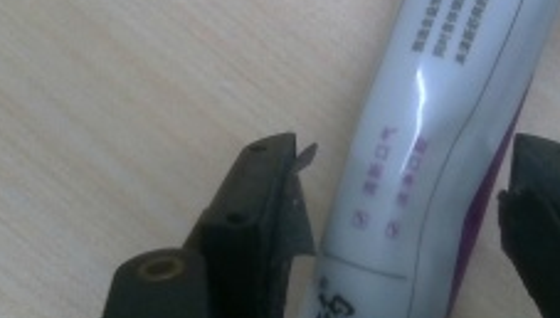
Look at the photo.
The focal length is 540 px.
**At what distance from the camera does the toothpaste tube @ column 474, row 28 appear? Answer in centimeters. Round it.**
It's about 10 centimeters away.

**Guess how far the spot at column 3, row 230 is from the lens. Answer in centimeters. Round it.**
14 centimeters or so.

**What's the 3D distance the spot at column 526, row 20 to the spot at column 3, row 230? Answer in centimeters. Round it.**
My estimate is 13 centimeters.

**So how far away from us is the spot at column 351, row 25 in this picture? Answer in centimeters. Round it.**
13 centimeters, roughly.

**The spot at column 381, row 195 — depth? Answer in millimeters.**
Close to 106 millimeters.

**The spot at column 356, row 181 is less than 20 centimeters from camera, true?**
Yep

